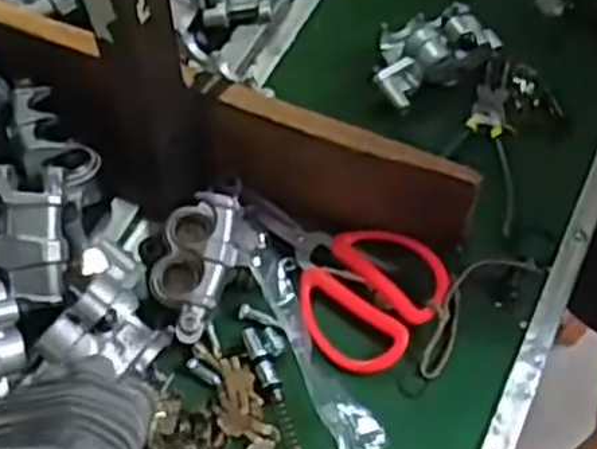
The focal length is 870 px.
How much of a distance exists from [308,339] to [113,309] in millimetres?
122

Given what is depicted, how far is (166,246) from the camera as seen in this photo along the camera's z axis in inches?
22.06

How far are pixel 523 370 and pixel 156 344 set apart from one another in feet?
0.766

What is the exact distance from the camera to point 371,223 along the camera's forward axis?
580 millimetres

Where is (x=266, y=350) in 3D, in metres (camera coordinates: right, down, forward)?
(-0.020, 0.080, 0.553)

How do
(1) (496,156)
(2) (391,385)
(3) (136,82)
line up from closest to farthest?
(3) (136,82)
(2) (391,385)
(1) (496,156)

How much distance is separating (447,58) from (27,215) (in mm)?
313

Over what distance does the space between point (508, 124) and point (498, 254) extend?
11.8 cm

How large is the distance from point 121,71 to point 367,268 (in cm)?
19.8

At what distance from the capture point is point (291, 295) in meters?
0.567

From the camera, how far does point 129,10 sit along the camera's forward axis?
449mm

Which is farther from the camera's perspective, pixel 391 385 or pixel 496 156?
pixel 496 156

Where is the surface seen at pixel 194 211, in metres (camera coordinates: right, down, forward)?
(-0.067, -0.008, 0.567)

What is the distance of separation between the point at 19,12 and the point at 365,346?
12.16 inches

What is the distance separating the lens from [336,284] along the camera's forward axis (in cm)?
57.3

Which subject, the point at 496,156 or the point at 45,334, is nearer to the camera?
the point at 45,334

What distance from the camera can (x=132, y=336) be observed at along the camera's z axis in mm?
553

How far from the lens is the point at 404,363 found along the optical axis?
55.3 centimetres

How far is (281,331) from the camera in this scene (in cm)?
55.2

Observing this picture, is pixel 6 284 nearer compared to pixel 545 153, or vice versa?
pixel 6 284

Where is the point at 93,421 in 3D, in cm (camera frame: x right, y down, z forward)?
(-9.7, 9.4, 41.8)

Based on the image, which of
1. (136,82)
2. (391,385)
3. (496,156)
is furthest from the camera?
(496,156)

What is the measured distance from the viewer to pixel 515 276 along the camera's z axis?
22.86 inches
